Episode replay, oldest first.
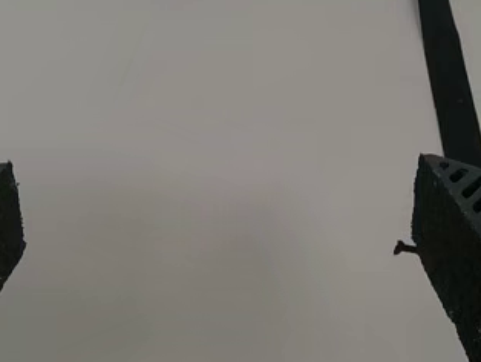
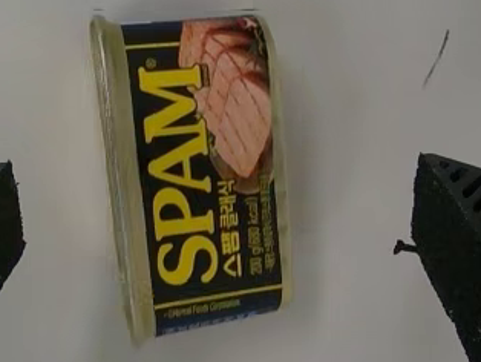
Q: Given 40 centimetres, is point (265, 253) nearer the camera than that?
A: yep
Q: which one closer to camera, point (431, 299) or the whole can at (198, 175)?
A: the whole can at (198, 175)
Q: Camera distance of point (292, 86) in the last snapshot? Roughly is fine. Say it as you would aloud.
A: twenty-two centimetres
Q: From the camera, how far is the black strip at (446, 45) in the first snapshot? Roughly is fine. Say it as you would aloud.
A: forty centimetres
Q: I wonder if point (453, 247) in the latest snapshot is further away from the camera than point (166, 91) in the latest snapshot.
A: nope
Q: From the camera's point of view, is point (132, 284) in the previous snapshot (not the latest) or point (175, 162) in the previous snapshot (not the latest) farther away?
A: point (175, 162) in the previous snapshot (not the latest)
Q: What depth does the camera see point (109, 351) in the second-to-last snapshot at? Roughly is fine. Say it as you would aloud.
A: twenty-eight centimetres
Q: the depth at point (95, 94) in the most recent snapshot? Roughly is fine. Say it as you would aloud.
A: twenty-one centimetres
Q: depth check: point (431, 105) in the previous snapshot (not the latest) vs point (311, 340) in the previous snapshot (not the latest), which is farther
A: point (431, 105) in the previous snapshot (not the latest)
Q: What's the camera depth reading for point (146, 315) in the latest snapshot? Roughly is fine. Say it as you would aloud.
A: seventeen centimetres
